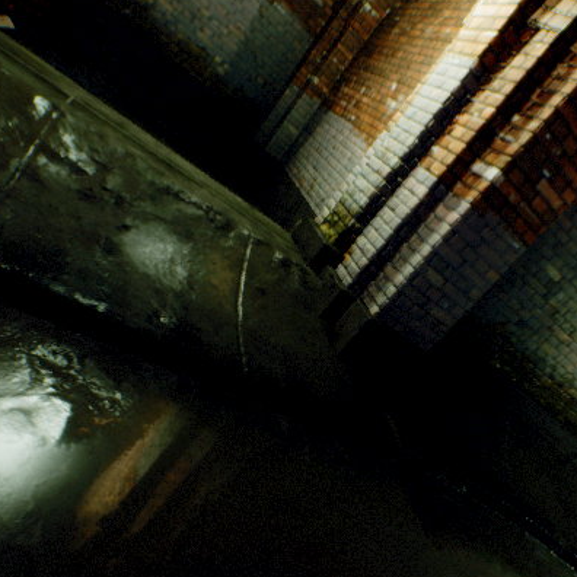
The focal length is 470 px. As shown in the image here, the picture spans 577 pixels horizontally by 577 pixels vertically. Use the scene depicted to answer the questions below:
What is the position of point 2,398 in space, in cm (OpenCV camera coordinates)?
(-92, 37, 164)

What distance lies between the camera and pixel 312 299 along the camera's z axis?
11.7 ft

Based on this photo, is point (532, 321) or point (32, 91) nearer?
point (32, 91)

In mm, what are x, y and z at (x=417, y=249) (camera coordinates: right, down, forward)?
(941, -268, 3333)

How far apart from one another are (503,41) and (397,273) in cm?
173

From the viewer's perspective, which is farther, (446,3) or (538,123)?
(446,3)

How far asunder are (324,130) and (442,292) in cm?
418

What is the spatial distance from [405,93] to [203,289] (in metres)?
3.75

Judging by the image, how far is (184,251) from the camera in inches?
118

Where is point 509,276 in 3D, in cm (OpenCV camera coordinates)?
(210, -11, 423)

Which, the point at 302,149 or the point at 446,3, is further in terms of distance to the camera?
the point at 302,149

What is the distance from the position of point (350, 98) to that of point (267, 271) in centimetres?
420

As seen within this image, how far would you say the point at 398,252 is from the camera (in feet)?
11.5

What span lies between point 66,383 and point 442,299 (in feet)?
8.35

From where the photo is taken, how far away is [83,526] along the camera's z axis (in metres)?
1.40

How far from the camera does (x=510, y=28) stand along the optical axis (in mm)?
3279

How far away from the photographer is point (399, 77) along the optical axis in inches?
224

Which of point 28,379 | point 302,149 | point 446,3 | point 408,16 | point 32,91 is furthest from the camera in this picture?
point 302,149

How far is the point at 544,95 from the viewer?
3.05 meters

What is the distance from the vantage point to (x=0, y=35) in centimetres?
335

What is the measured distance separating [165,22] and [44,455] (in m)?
7.26

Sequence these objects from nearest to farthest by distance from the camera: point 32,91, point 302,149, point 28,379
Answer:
point 28,379
point 32,91
point 302,149

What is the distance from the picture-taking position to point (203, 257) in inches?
121
